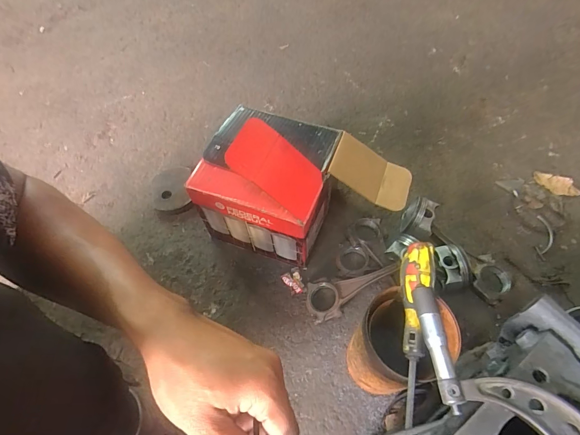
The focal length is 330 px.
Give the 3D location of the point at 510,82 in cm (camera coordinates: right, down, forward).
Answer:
(54.2, -33.2, 81.4)

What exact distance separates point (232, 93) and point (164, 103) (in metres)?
0.177

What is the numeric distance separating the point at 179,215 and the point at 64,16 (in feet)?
3.464

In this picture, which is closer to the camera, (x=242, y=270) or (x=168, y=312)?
(x=168, y=312)

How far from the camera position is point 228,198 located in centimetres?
48.9

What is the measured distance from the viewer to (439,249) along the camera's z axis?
53.3 cm

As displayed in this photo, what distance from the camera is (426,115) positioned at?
77.1 cm

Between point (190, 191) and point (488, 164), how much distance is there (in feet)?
1.953

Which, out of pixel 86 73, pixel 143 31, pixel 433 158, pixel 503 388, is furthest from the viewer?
pixel 143 31

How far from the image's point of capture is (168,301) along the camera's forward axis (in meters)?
0.253

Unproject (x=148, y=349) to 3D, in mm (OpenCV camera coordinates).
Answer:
(-97, 90, 227)

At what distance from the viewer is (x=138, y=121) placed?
32.43 inches

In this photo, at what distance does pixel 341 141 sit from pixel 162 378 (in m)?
0.423

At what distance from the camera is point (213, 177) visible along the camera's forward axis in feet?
1.683

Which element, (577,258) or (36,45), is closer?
(577,258)

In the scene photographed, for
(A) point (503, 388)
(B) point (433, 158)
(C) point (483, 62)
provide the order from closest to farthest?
(A) point (503, 388) < (B) point (433, 158) < (C) point (483, 62)

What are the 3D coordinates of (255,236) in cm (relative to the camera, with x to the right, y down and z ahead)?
(-5.7, 3.1, 54.6)

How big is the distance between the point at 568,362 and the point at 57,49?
55.95 inches

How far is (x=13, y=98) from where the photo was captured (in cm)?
93.1

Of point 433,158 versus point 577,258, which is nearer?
point 577,258

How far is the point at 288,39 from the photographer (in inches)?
38.26

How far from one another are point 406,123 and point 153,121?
607 millimetres

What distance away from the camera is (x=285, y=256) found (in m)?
0.570
